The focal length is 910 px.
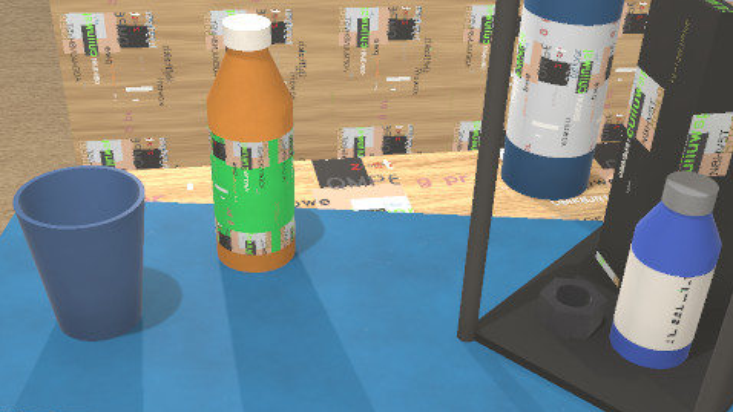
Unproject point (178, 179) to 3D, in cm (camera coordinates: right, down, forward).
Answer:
(-15.4, -2.1, 76.0)

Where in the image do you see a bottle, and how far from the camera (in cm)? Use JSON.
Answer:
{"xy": [667, 274], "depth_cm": 52.7}

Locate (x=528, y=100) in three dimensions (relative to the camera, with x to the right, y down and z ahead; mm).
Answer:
(128, -84, 723)

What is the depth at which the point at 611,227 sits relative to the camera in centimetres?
64.0

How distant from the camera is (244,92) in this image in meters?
0.586

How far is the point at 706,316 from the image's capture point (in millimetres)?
611

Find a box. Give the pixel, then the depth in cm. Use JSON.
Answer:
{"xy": [709, 104], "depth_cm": 52.7}

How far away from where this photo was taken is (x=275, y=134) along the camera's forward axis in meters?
0.601

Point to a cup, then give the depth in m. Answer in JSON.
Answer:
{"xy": [88, 256], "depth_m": 0.538}

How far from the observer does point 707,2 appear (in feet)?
1.679

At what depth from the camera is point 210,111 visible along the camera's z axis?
600 mm

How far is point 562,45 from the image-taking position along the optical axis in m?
0.687

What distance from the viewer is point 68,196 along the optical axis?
23.13 inches
